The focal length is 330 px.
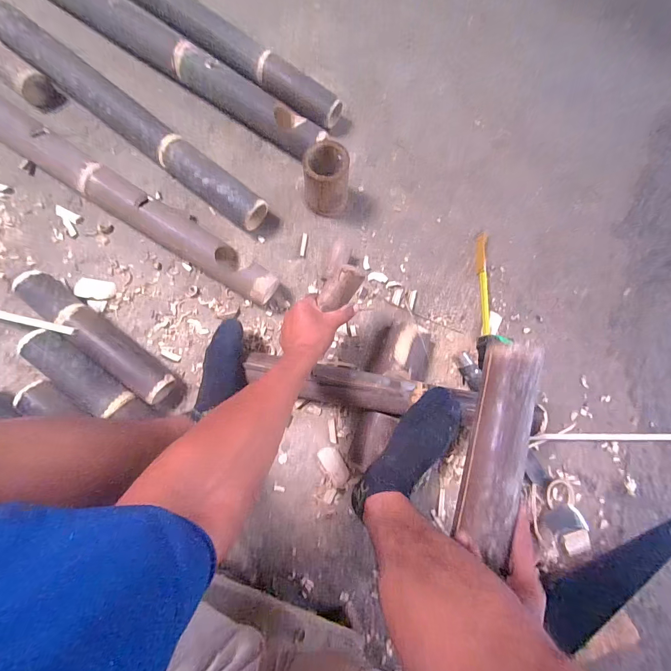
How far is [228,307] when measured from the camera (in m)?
0.638

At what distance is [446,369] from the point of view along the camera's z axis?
2.189 feet

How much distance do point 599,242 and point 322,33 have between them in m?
0.817

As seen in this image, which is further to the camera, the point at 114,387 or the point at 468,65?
the point at 468,65

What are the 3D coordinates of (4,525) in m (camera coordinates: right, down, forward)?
(-0.189, 0.108, 0.189)

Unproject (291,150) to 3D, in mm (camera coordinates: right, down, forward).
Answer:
(-96, -400, 717)

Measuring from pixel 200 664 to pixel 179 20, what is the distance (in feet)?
3.436

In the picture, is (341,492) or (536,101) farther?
(536,101)

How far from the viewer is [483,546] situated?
1.296ft

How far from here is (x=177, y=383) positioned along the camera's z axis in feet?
1.981

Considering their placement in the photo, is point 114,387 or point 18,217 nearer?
point 114,387

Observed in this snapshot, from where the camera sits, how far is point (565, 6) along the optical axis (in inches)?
34.89

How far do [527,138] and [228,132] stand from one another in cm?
70.0

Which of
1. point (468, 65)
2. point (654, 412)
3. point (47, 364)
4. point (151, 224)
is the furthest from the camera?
point (468, 65)

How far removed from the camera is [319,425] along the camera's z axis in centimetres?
61.8

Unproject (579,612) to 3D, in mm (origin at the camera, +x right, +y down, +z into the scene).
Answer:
(408, 463, 555)

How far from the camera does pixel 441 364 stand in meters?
0.669

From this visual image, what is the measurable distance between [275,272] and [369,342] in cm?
23.4

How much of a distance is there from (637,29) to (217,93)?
1.138 metres

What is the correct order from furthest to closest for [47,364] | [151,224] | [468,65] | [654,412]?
[468,65] → [654,412] → [151,224] → [47,364]

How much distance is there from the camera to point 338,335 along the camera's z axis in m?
0.653

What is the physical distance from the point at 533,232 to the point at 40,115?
1.067 meters

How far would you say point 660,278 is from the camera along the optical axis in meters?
0.765
